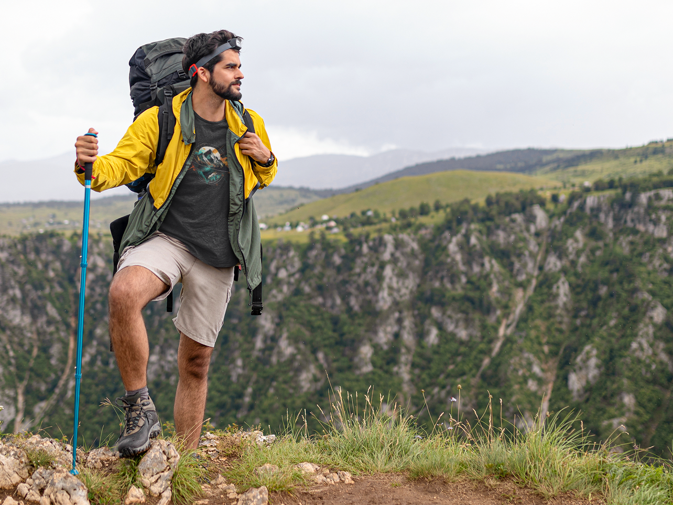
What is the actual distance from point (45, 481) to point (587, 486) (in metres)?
4.06

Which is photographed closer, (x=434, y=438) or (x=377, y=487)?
(x=377, y=487)

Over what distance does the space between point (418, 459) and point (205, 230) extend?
293 cm

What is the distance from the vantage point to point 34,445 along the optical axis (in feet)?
12.5

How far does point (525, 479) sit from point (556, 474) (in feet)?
0.81

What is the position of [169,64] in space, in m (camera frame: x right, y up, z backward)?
(-1.46, 1.64, -4.24)

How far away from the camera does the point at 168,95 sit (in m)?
3.95

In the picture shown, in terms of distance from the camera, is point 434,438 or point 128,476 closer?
point 128,476

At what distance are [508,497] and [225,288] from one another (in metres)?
2.88

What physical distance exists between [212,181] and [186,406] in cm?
204

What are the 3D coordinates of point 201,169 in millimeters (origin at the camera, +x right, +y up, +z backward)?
(-1081, 665, -3859)

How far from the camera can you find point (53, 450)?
3.86 meters

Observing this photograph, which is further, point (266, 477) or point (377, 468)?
point (377, 468)

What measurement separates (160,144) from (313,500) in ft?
9.89

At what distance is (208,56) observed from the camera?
152 inches

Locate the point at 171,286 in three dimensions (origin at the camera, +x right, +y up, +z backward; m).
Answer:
(-1.28, -0.26, -3.77)

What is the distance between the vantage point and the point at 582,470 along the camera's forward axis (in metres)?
4.07

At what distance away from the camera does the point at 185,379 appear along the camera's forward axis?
14.4ft

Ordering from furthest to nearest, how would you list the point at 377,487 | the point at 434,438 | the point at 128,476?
the point at 434,438 → the point at 377,487 → the point at 128,476

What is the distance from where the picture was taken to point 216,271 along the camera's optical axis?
407cm

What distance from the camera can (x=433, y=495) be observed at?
3.93 m

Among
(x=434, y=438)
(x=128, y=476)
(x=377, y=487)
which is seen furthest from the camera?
(x=434, y=438)

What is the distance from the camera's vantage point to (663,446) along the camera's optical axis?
74.3 m
